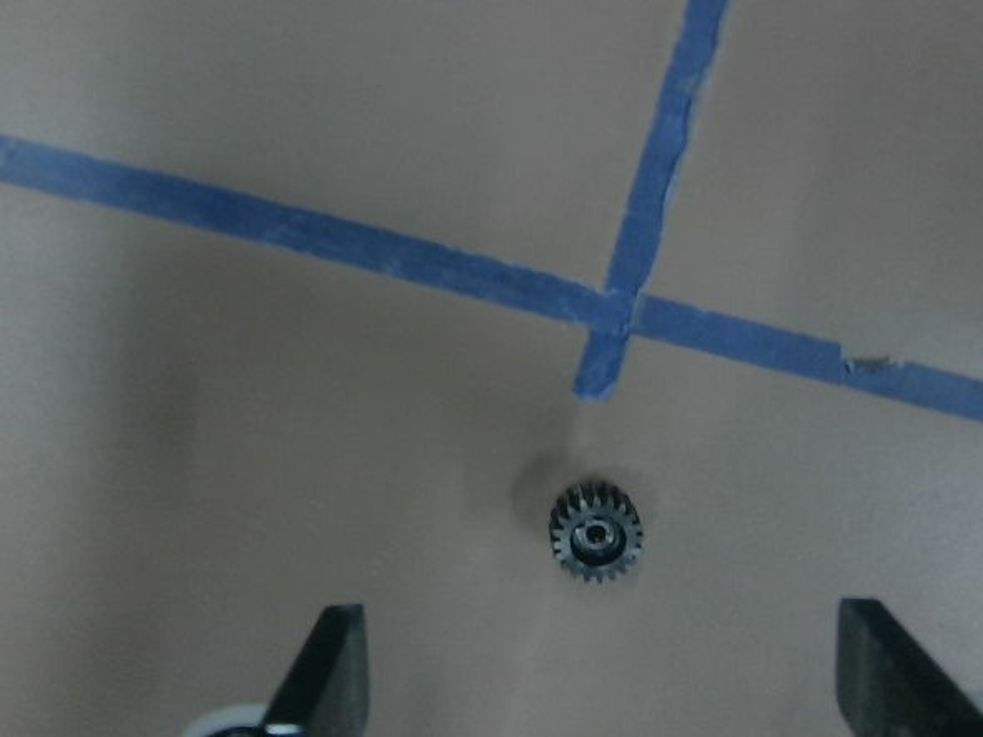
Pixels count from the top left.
Operator: I need the approach-axis distance from the fingertips to the small black bearing gear. (Unit: inches) Just the number.
Robot: 1.0
